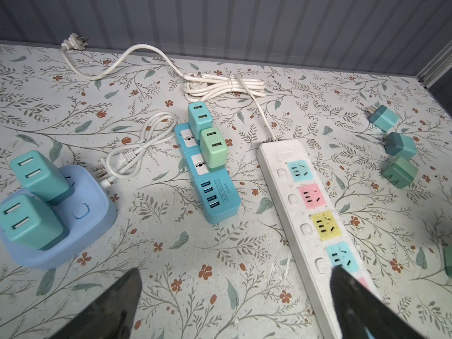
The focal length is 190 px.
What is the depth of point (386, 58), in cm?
56.8
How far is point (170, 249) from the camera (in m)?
0.248
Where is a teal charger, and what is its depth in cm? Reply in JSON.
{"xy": [30, 224], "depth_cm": 17.2}
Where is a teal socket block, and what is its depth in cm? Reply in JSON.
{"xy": [40, 177], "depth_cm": 19.3}
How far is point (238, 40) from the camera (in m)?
0.483
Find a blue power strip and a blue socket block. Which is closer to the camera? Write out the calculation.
Blue power strip: pixel (219, 197), depth ≈ 26.1 cm
Blue socket block: pixel (384, 119), depth ≈ 41.9 cm
Depths: 26.1 < 41.9
Answer: blue power strip
